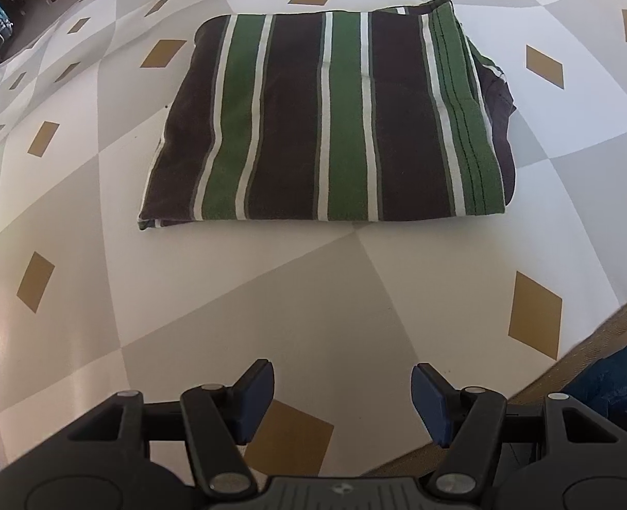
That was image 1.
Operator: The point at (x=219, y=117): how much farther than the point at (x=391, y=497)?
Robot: Roughly 8.0 inches.
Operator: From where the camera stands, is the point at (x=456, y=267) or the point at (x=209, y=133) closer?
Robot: The point at (x=456, y=267).
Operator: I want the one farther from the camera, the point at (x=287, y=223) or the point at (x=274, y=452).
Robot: The point at (x=287, y=223).
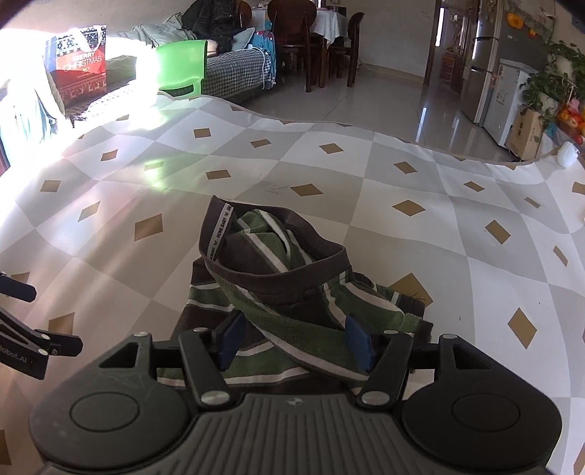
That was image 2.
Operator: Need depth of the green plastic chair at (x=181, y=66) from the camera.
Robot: Roughly 27.7 inches.
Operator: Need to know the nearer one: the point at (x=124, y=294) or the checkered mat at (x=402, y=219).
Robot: The point at (x=124, y=294).
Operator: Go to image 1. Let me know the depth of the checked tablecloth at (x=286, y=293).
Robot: Roughly 8.6 inches.
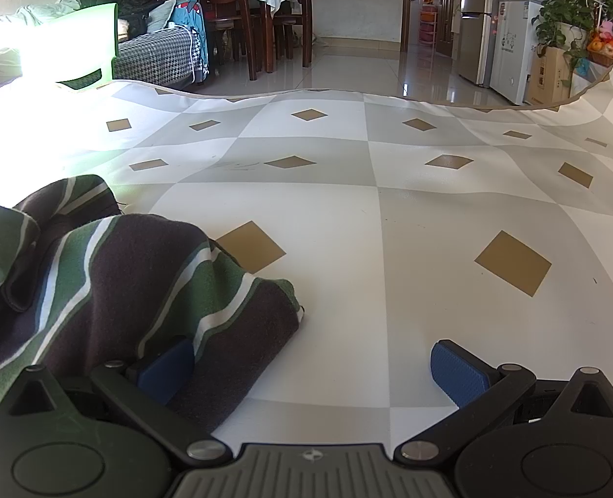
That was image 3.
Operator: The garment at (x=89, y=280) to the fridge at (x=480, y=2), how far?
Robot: Roughly 114.0 inches.
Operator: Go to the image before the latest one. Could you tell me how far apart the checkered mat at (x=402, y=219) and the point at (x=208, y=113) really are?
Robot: Roughly 24.8 inches.
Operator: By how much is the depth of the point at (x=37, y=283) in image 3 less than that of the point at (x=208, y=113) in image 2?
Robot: 21.9 inches.
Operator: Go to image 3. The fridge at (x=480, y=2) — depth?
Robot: Roughly 77.1 inches.
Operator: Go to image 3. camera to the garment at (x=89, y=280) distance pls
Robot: Roughly 5.0 inches.
